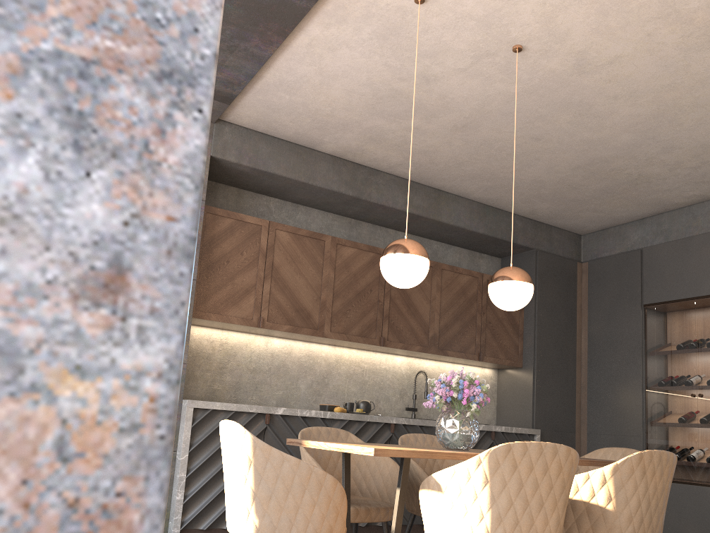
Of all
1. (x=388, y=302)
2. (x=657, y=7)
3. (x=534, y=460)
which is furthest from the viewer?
(x=388, y=302)

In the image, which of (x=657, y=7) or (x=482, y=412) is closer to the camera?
(x=657, y=7)

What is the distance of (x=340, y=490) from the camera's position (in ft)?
7.50

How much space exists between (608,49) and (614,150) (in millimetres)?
1329

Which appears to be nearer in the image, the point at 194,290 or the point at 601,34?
the point at 601,34

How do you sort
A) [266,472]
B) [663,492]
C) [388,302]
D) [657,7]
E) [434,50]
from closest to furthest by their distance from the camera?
[266,472] → [663,492] → [657,7] → [434,50] → [388,302]

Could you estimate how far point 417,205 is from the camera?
5.64m

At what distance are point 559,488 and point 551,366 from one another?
421cm

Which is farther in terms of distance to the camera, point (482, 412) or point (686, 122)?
point (482, 412)

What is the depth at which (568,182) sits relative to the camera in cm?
547

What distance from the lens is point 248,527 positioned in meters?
2.21

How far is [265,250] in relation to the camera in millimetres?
4936

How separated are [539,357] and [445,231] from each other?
155 cm

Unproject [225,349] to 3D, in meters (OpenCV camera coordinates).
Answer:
(-1.04, 0.66, 4.97)

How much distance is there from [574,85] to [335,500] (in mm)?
3045

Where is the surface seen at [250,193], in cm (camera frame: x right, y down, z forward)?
(-89, -62, 536)

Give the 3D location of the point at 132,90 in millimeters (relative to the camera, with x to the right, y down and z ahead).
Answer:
(-64, -50, 184)

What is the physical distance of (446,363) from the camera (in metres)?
6.11

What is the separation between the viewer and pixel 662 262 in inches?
231

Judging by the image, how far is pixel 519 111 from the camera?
4401mm

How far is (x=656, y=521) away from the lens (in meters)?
2.42

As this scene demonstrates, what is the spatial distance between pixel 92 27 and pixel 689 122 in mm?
4904

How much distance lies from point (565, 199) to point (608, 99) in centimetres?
175
